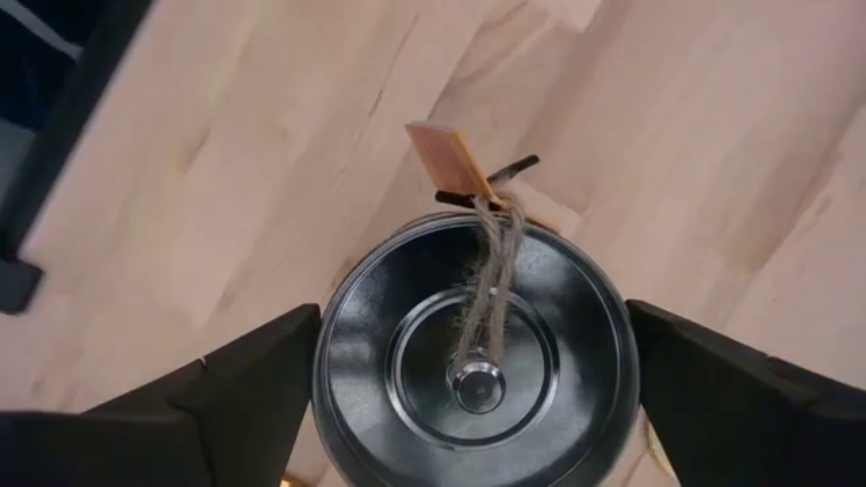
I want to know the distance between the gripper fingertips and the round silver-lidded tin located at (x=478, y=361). Approximately 17 mm.
